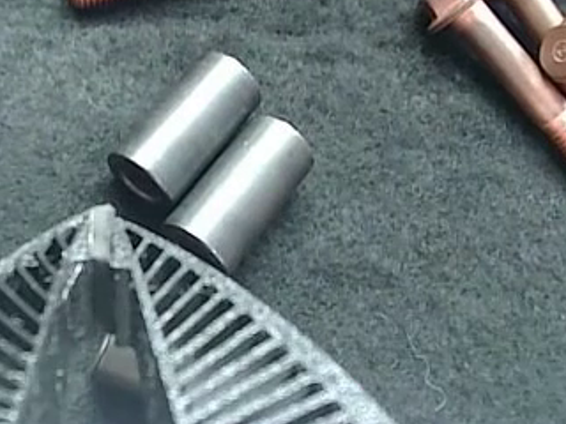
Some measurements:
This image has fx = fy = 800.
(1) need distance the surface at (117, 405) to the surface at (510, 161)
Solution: My estimate is 114 millimetres.
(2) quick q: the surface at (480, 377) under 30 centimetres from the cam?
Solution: yep
